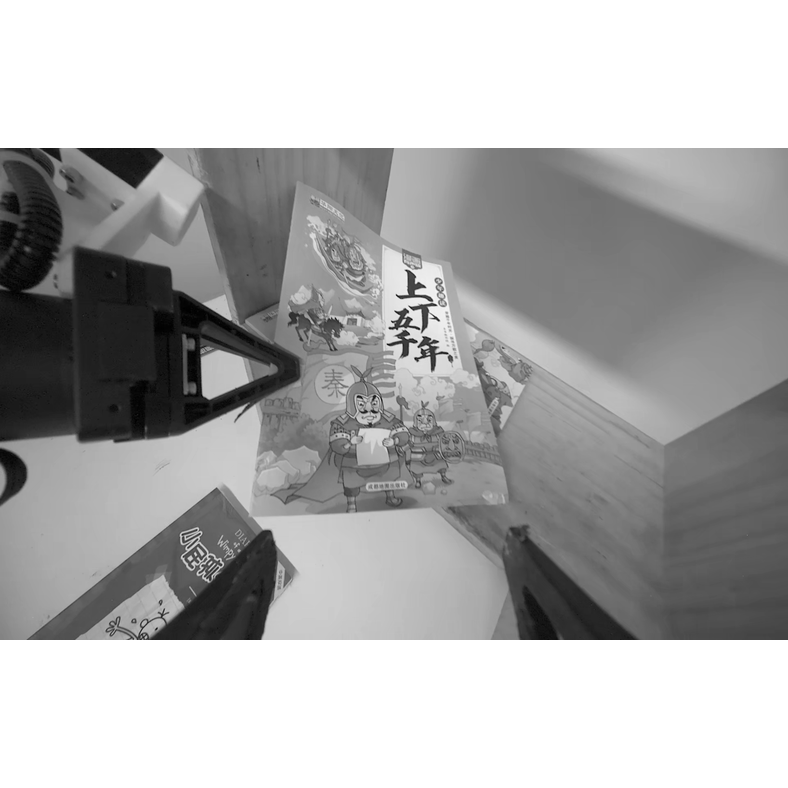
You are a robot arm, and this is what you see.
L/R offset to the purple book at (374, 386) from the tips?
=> left: 1.1 cm
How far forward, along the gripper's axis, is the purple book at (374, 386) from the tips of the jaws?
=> roughly 12.6 cm
